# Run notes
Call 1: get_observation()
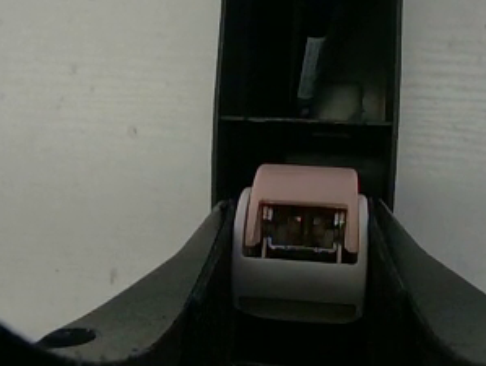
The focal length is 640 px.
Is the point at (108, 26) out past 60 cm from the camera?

no

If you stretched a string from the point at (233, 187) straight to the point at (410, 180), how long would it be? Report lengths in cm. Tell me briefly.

~10.6 cm

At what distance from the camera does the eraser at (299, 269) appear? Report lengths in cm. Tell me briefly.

Roughly 12.6 cm.

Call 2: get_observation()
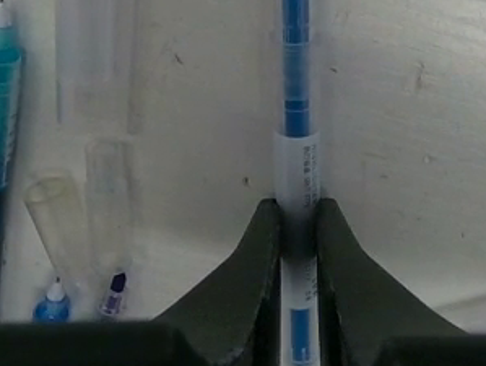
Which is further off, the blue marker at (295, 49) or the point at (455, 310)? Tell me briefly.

The point at (455, 310) is the farther one.

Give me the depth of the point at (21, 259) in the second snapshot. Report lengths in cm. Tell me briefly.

Somewhere near 16.8 cm.

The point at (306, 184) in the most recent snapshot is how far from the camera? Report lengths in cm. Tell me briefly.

Estimated at 14.2 cm.

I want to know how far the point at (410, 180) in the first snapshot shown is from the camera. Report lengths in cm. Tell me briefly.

About 26.5 cm from the camera.

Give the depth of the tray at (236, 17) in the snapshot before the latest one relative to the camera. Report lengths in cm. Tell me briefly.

Roughly 18.3 cm.

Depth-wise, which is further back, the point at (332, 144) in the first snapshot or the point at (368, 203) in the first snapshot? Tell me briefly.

The point at (332, 144) in the first snapshot, by depth.

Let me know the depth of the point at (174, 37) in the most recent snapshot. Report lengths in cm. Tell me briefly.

13.0 cm from the camera.

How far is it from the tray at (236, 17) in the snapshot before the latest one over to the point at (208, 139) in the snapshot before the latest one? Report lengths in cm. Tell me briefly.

10.8 cm or so.

